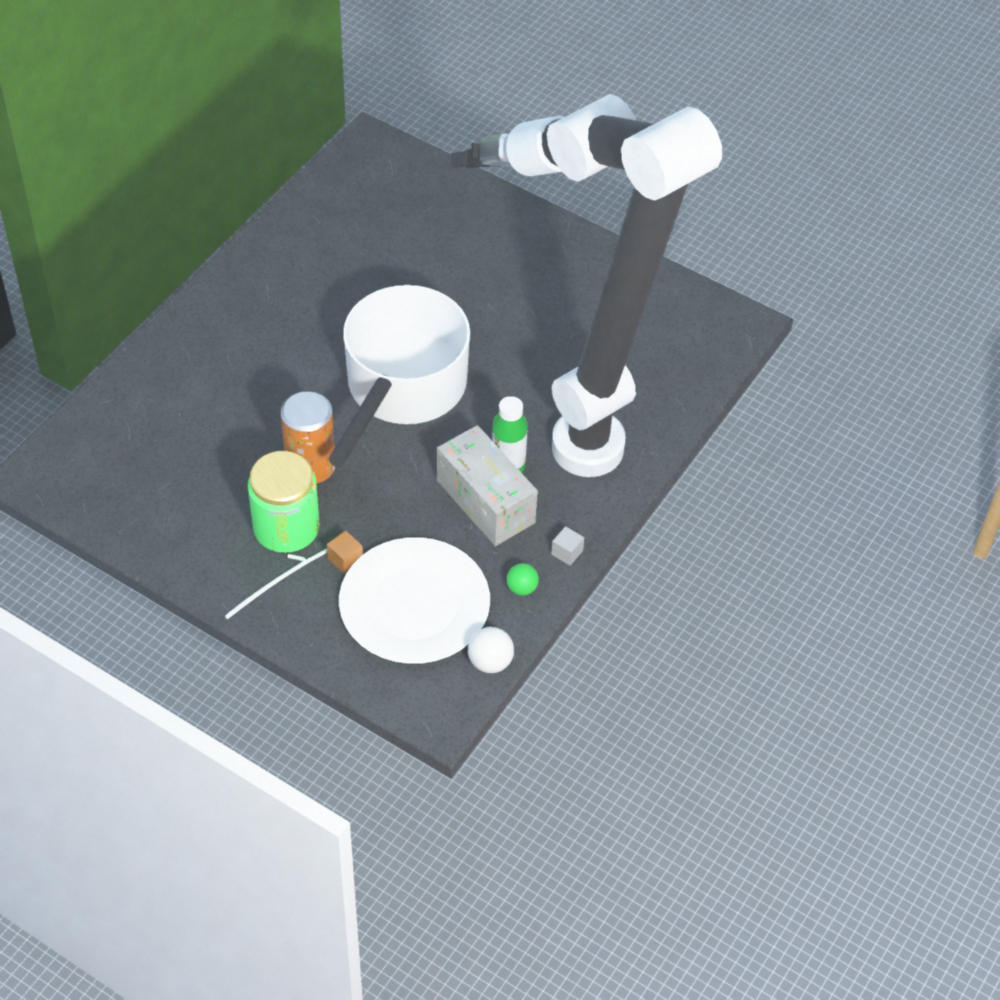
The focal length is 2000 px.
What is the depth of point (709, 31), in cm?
449.8
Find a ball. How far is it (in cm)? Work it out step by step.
Position in the image: (490, 650)
Opposite edges: (468, 650), (513, 650)
Size in the image = 513 − 468 = 45 px
True size ≈ 5.5 cm
Depth = focal length × true size ÷ size in the image = 2000 × 5.5 ÷ 45 = 244.4 cm
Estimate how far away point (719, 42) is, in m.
4.477
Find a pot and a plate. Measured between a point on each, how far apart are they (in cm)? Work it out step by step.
Pot: pixel (403, 359), depth ≈ 279.5 cm
Plate: pixel (414, 600), depth ≈ 255.6 cm
Difference in the image plane ≈ 32.5 cm
Depth difference = 279.5 − 255.6 = 23.9 cm
Straight-line distance = √(difference in the image plane² + depth difference²) = √(32.5² + 23.9²) = 40.3 cm
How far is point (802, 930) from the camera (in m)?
3.214
